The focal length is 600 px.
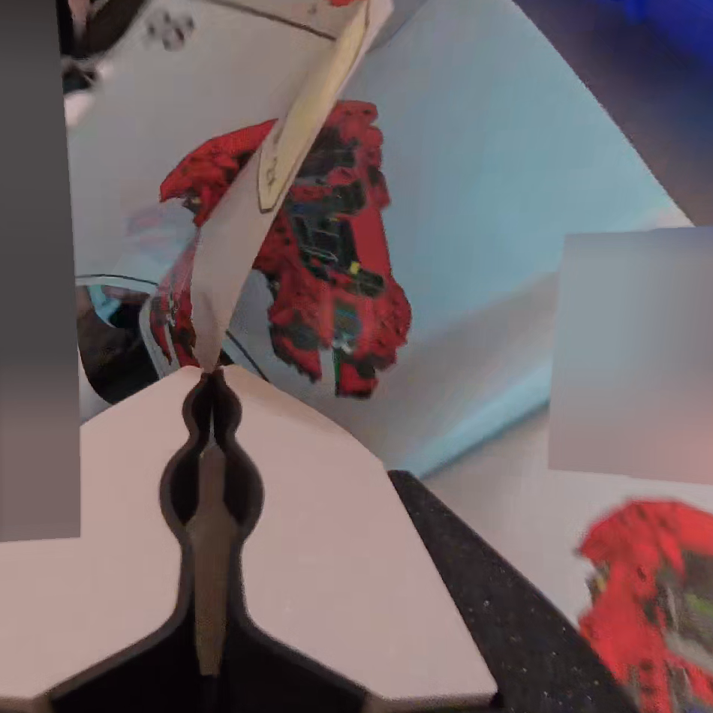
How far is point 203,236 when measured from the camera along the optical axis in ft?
0.47

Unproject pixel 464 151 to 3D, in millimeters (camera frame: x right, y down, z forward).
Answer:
(25, -52, 173)

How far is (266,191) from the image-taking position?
0.412 ft

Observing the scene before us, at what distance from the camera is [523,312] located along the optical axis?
0.20 meters

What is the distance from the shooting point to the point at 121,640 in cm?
6.2

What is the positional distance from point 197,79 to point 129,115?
0.02m

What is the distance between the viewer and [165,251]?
0.498 feet

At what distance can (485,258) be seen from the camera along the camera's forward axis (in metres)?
0.19

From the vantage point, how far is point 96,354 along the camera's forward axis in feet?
1.00

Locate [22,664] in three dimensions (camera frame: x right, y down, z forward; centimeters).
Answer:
(-3.6, 3.4, 5.7)

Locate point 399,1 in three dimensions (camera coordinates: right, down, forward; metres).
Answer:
(0.006, -0.071, 0.135)

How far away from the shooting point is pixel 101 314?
28.9 centimetres

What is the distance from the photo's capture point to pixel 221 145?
137 millimetres

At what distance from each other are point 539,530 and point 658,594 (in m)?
0.03
